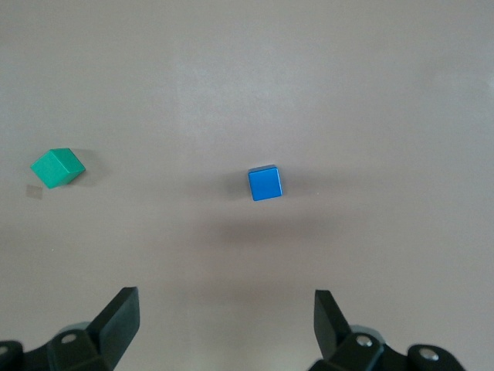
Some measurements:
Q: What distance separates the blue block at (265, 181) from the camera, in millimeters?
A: 497mm
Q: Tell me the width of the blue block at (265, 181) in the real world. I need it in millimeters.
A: 49mm
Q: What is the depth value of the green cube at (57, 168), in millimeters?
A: 493mm
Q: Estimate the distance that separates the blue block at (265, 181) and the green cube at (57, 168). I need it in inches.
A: 13.6in
